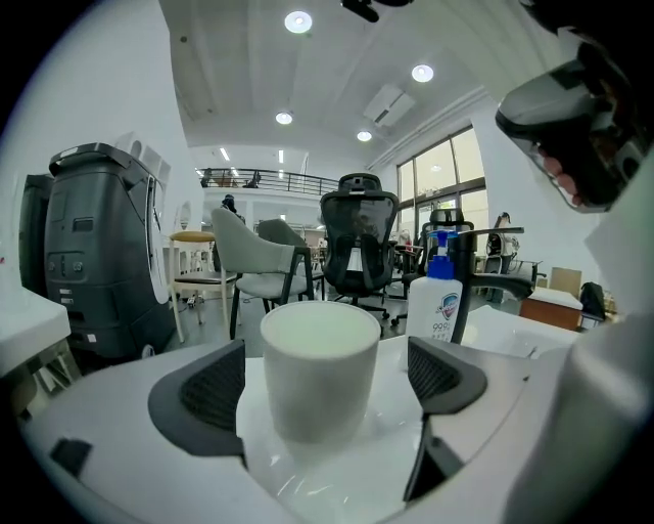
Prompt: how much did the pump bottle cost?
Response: can't tell that from a photo.

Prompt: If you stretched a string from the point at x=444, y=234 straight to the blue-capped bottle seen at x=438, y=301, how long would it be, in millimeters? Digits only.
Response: 76

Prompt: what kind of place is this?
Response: it looks like a big, bright indoor workspace with white walls and a high ceiling.

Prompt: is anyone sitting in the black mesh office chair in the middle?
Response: no, that chair is empty.

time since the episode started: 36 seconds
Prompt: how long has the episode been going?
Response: it's been going for 36 seconds.

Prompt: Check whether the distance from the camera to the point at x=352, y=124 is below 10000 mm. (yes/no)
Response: Yes.

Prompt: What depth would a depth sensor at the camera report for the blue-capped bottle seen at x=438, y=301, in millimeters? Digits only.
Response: 142

